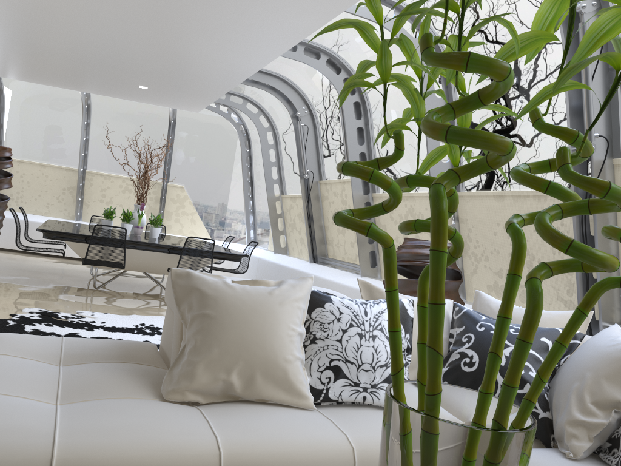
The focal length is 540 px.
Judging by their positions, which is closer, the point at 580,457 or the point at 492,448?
the point at 492,448

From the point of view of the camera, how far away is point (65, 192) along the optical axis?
1037 cm

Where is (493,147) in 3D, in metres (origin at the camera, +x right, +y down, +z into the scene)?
(0.21, -0.10, 0.61)

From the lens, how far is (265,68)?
722 centimetres

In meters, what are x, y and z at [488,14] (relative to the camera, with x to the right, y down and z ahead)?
(1.39, -1.71, 4.21)

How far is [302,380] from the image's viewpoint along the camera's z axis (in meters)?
2.04

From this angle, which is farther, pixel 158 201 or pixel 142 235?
pixel 158 201

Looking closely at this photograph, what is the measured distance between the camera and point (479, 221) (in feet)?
15.7

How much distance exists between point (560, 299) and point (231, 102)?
6.30 meters

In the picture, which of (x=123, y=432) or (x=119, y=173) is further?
(x=119, y=173)

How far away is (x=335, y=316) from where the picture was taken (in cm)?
226

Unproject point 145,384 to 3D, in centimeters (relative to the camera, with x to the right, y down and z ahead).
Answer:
(-63, 57, 204)

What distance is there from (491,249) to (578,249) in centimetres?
431

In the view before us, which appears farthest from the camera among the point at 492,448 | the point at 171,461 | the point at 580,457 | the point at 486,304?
the point at 486,304

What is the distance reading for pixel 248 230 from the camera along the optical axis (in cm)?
1093

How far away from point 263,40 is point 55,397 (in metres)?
4.07

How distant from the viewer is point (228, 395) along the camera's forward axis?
2011 mm

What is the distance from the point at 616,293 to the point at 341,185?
13.1 ft

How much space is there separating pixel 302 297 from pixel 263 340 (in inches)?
11.2

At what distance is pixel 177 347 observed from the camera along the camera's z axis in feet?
7.62

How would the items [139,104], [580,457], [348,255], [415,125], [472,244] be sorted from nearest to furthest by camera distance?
[580,457] < [472,244] < [415,125] < [348,255] < [139,104]

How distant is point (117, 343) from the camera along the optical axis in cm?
256

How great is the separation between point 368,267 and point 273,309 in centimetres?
448
